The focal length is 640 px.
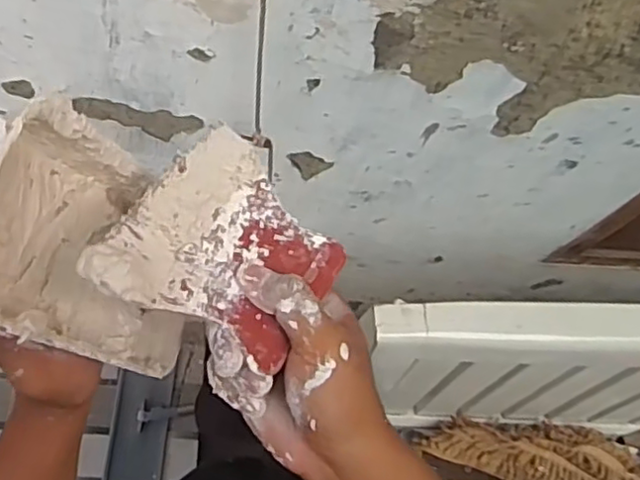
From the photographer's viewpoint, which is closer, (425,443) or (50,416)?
(50,416)

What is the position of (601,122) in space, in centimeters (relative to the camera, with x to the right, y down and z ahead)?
(26.7, -11.2, 67.0)

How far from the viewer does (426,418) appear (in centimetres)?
95.1

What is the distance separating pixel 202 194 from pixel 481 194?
0.533 m

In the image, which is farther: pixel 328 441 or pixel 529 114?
pixel 529 114

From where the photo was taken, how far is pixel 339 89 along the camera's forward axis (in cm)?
59.5

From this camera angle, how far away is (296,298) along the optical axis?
31.4 cm

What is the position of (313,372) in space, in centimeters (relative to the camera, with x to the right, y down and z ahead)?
(-0.4, 6.4, 31.1)

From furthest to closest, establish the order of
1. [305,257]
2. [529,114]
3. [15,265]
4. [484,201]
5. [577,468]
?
1. [577,468]
2. [484,201]
3. [529,114]
4. [305,257]
5. [15,265]

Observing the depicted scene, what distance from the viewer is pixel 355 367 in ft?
1.054

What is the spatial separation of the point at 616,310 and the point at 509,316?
103 millimetres

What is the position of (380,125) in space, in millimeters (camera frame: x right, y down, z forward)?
(57, -113, 658)

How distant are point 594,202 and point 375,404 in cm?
59.8

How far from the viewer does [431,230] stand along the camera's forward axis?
0.909m

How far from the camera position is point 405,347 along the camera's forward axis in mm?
661

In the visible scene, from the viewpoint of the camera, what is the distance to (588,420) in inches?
38.13

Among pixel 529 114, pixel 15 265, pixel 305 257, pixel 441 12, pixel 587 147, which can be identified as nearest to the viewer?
pixel 15 265

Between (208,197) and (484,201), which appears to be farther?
(484,201)

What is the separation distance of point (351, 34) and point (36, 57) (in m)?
0.269

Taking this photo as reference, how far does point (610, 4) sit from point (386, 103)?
189 mm

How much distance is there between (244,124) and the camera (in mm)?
635

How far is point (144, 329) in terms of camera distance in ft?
1.283

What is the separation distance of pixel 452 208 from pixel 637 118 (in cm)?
23.6
